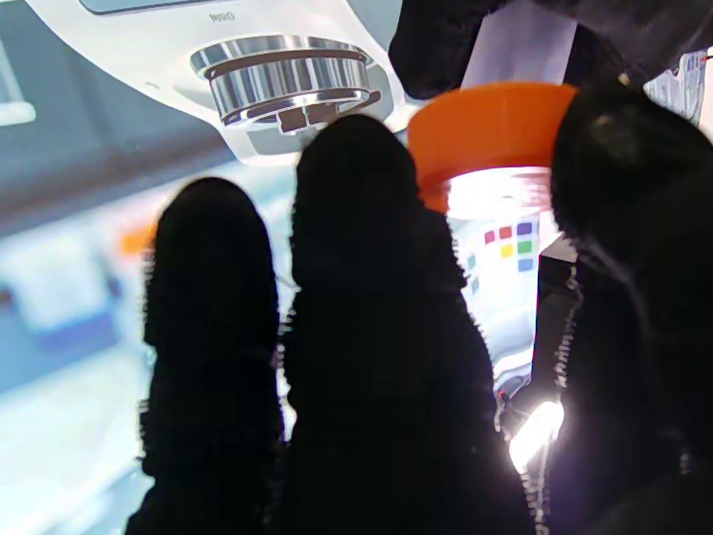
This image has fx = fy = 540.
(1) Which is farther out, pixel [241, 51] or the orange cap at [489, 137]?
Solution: pixel [241, 51]
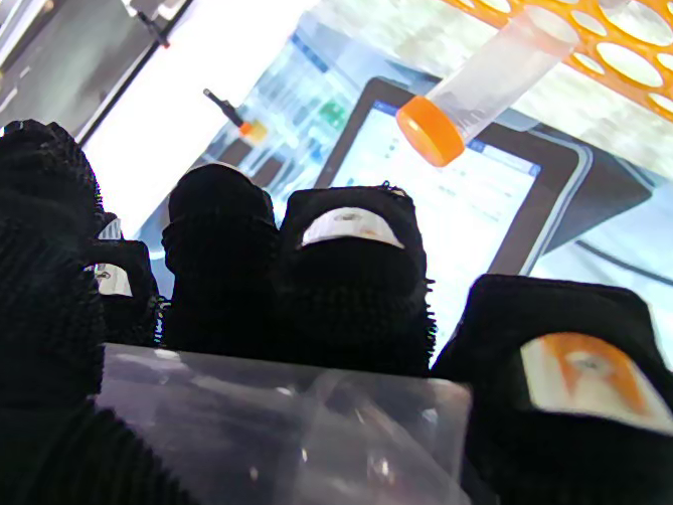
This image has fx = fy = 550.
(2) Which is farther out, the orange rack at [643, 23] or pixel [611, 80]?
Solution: pixel [611, 80]
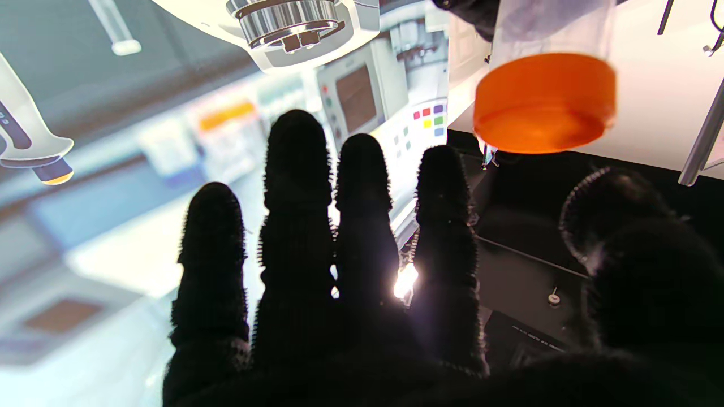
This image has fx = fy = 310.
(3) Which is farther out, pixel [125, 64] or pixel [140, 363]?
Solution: pixel [140, 363]
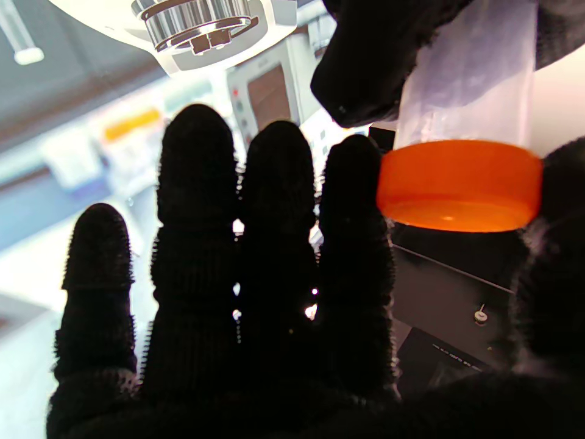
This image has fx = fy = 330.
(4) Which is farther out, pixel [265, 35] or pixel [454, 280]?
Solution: pixel [454, 280]
